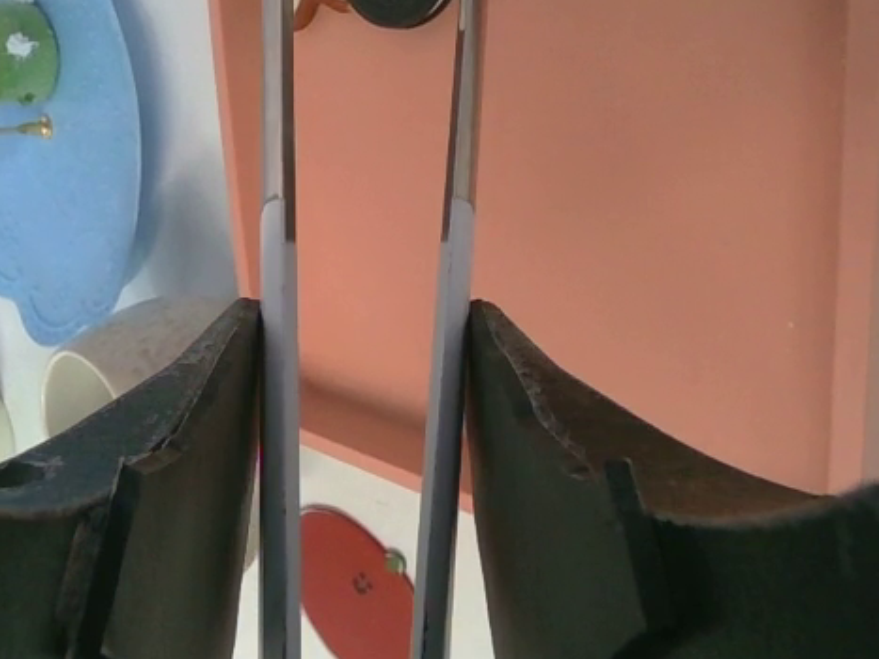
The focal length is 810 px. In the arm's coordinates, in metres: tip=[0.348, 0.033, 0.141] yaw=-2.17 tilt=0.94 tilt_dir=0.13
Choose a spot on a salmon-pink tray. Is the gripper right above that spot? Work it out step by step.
Salmon-pink tray: pixel (699, 245)
Spot straight below the gripper: (645, 205)
Offset right in the image ≈ 0.016 m
Offset up in the image ≈ -0.010 m
Image right, in the arm's axes = (cos(yaw), sin(yaw)) = (cos(-2.17), sin(-2.17)) = (-0.564, -0.826)
Image up, in the arm's axes = (-sin(yaw), cos(yaw)) = (0.826, -0.564)
Move = offset right × image right + offset up × image up = 0.016 × (-0.564, -0.826) + (-0.010) × (0.826, -0.564) = (-0.017, -0.008) m
Target = tip + move = (0.348, 0.033) + (-0.017, -0.008) = (0.331, 0.025) m
Length of the move = √((-0.017)² + (-0.008)²) = 0.019 m
Lined up (within 0.02 m)? 0.019 < 0.02, so yes
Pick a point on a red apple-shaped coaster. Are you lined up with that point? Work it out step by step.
Red apple-shaped coaster: pixel (354, 575)
Spot straight below the gripper: (645, 205)
Offset right in the image ≈ -0.127 m
Offset up in the image ≈ -0.197 m
Image right, in the arm's axes = (cos(yaw), sin(yaw)) = (cos(-2.17), sin(-2.17)) = (-0.564, -0.826)
Image up, in the arm's axes = (-sin(yaw), cos(yaw)) = (0.826, -0.564)
Move = offset right × image right + offset up × image up = -0.127 × (-0.564, -0.826) + (-0.197) × (0.826, -0.564) = (-0.091, 0.216) m
Target = tip + move = (0.348, 0.033) + (-0.091, 0.216) = (0.257, 0.249) m
Length of the move = √((-0.091)² + 0.216²) = 0.234 m
Lined up (within 0.02 m)? 0.234 ≥ 0.02, so no
